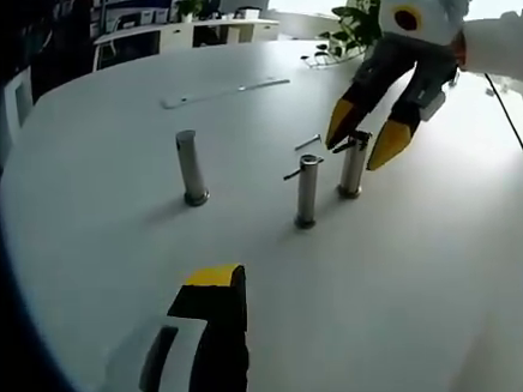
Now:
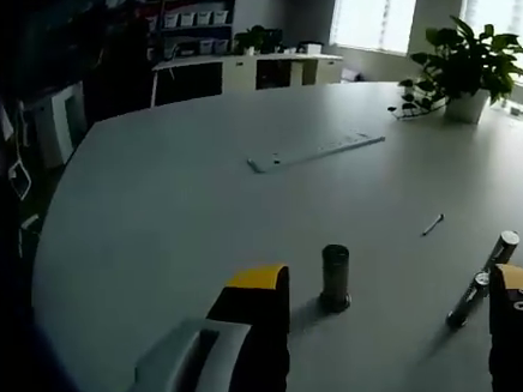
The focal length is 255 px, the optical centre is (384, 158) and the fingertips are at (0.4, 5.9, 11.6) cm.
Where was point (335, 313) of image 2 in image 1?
[194, 208]
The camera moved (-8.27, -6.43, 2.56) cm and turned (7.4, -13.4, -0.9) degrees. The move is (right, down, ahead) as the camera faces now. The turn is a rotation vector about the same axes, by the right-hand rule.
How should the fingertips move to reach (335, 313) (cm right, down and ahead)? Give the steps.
In image 1: (194, 208)
Lens distortion: too large to triangulate
Depth ≈ 18.1 cm
Right of the camera ≈ -4.1 cm
Down from the camera ≈ 12.9 cm
Offset = (right, down, depth) − fingertips = (-4.1, 12.9, 18.1) − (0.4, 5.9, 11.6) = (-4.5, 7.0, 6.5) cm
Between the fingers? no
